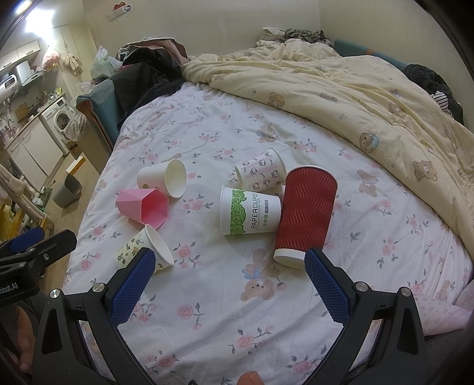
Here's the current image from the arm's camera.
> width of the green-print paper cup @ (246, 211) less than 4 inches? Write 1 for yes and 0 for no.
1
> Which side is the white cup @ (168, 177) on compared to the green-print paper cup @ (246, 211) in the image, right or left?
Left
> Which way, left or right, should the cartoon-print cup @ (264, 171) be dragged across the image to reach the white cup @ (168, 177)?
Left
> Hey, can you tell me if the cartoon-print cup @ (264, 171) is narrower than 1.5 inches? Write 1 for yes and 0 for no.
0
